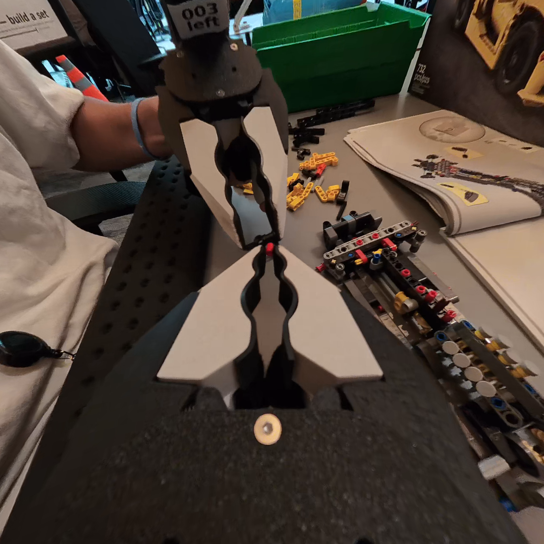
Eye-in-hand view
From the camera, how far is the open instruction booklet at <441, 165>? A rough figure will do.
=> 29cm
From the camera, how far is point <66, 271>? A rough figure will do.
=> 24cm
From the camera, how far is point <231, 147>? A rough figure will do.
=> 19cm
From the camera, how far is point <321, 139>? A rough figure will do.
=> 38cm
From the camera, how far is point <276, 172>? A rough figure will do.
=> 17cm
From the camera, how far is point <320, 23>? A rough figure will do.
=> 50cm
